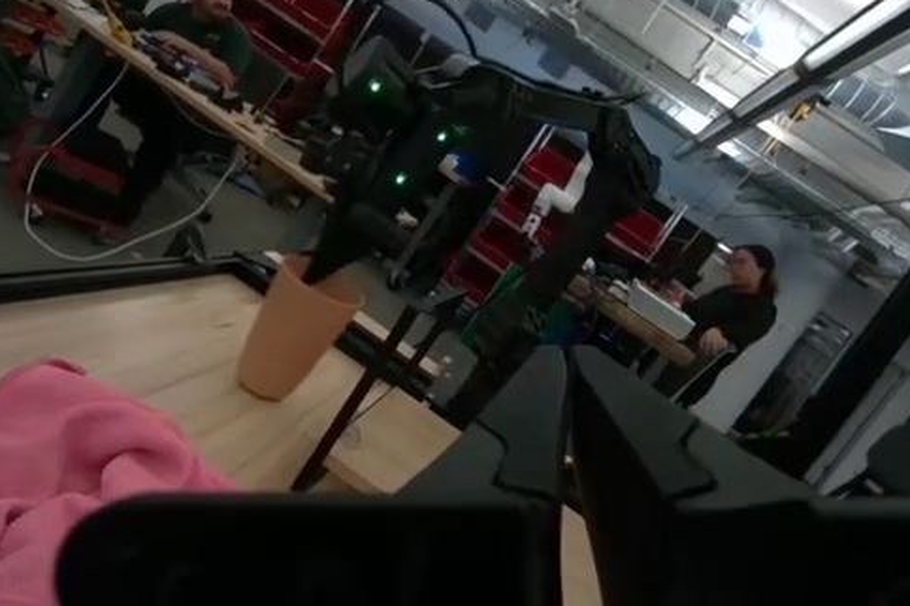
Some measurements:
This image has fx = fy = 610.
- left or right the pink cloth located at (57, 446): left
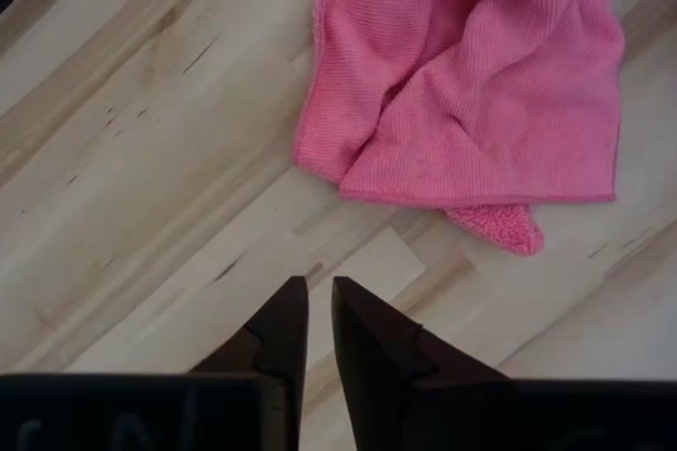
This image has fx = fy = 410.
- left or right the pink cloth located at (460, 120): right
